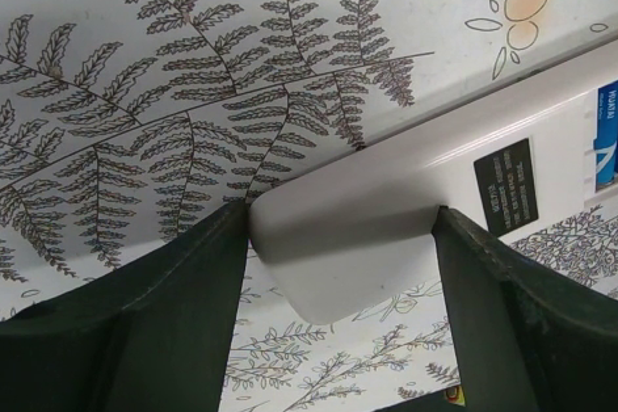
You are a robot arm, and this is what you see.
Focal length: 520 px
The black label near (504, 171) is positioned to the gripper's right.
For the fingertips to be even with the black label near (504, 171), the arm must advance 0.009 meters.
